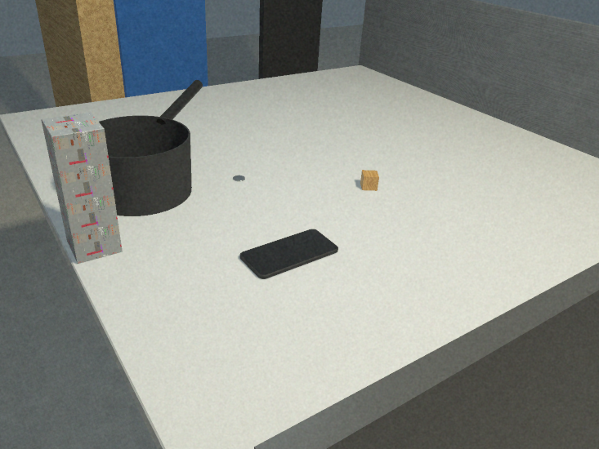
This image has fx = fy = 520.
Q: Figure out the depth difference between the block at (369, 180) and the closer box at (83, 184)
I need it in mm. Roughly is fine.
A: 302mm.
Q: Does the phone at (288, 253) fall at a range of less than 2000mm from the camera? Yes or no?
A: Yes.
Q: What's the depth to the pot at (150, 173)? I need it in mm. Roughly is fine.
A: 890mm.
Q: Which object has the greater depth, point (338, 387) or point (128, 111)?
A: Point (128, 111).
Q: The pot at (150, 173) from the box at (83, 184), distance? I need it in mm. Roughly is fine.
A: 159mm.
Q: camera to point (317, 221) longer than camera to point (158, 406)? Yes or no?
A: Yes.
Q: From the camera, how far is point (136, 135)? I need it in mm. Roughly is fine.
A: 1043mm.
